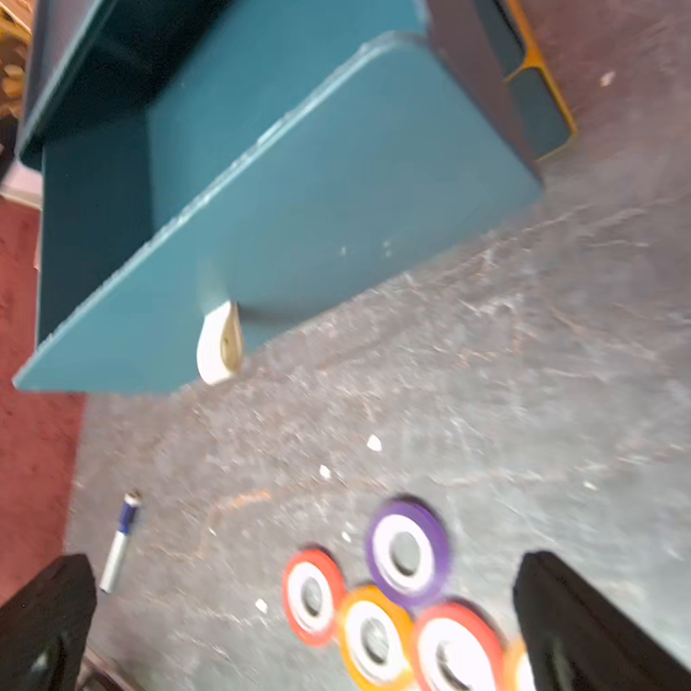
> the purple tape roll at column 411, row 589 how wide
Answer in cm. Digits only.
5.4
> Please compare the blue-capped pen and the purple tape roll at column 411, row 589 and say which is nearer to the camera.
purple tape roll
